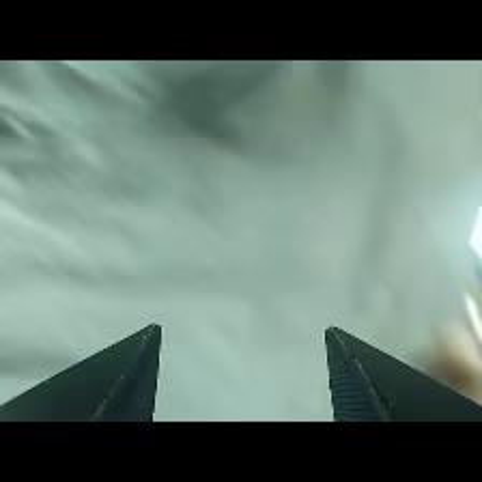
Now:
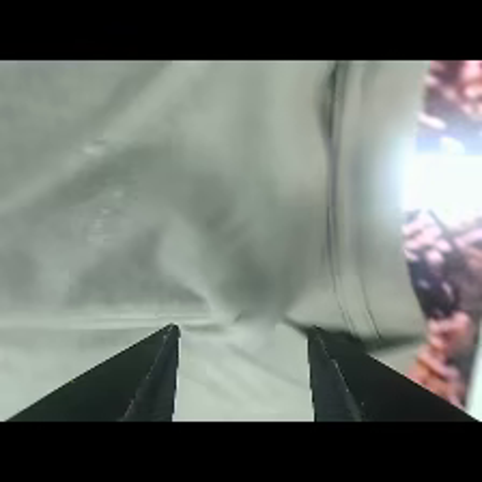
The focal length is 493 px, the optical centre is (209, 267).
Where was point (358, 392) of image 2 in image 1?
on the gripper
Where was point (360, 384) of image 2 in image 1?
on the gripper
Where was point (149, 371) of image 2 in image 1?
on the gripper
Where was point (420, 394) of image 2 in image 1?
on the gripper
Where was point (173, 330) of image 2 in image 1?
on the gripper
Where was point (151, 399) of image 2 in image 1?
on the gripper
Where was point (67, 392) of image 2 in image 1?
on the gripper
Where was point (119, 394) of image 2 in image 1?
on the gripper
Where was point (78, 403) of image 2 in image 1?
on the gripper
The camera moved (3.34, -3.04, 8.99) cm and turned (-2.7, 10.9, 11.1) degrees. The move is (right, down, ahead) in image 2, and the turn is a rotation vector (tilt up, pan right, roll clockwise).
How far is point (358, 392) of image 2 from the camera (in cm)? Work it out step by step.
In image 1: it moves with the camera, so can't triangulate
Depth ~ 11.7 cm
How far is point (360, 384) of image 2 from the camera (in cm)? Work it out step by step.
In image 1: it moves with the camera, so can't triangulate
Depth ~ 11.8 cm
